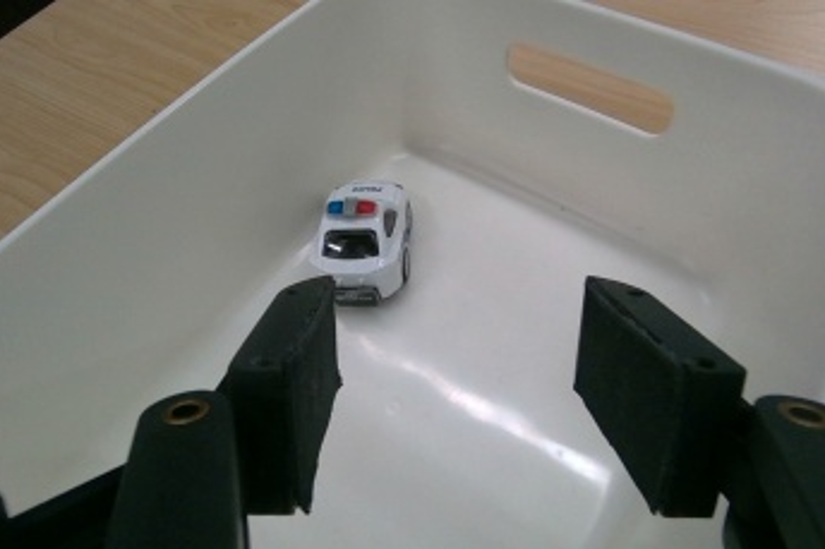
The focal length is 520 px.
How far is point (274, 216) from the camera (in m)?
0.24
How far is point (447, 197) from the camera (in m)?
0.26
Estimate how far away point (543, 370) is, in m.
0.21
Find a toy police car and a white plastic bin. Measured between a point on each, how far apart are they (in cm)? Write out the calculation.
Toy police car: at (363, 238), depth: about 22.0 cm
White plastic bin: at (730, 212), depth: about 19.4 cm
Difference across the image: about 14.0 cm
Depth difference = 22.0 - 19.4 = 2.6 cm
Straight-line distance = sqrt(difference across the image^2 + depth difference^2) = sqrt(14.0^2 + 2.6^2) = 14.2 cm
